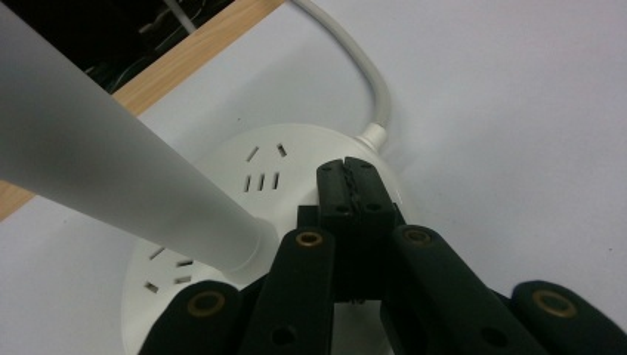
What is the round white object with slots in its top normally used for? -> It is normally used for plugging in electrical devices so they can get power.
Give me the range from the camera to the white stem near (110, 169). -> Approx. 6.2 centimeters.
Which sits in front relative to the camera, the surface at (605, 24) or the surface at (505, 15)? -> The surface at (605, 24).
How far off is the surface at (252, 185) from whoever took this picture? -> Approx. 13.1 centimeters.
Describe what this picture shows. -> A black gripper is held over a round white base with power sockets, a thick white post and a cable, on a pale surface with a wooden edge.
